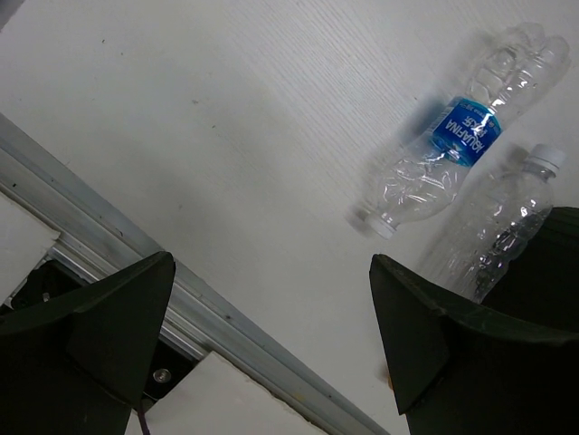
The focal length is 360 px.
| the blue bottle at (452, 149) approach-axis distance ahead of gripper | 17.2 cm |
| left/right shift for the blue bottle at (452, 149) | right: 15.8 cm |
